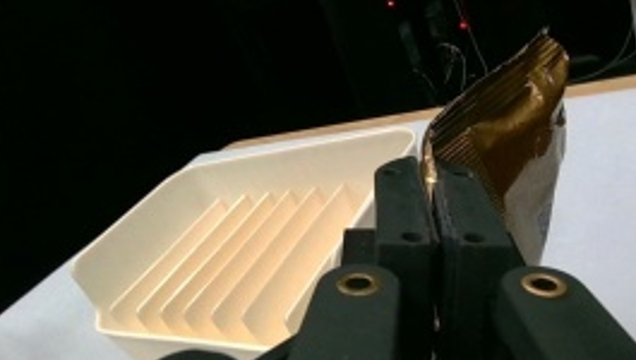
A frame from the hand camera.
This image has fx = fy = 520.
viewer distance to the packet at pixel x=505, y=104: 13 cm.
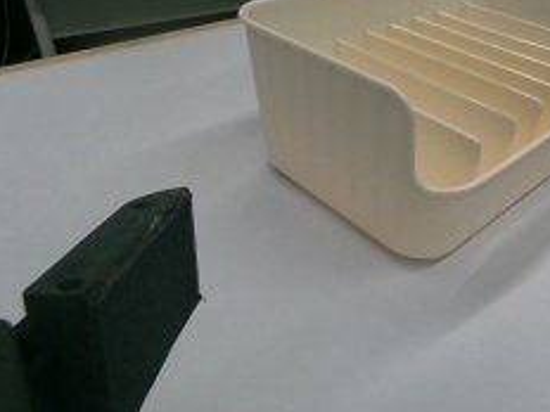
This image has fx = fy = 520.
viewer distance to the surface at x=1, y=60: 164 cm.
